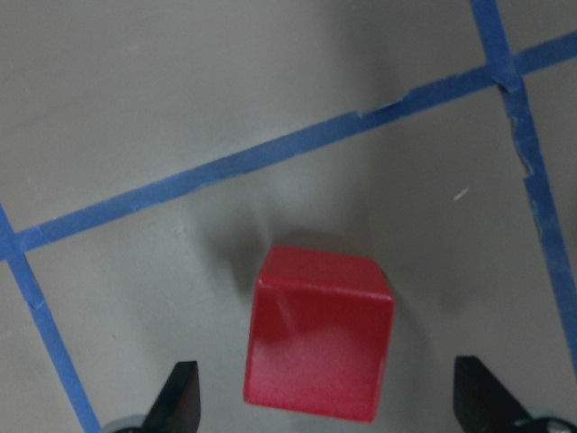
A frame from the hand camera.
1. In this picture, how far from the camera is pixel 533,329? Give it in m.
Approximately 0.19 m.
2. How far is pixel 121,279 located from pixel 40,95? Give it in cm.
My estimate is 9 cm.
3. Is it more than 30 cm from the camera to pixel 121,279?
nope
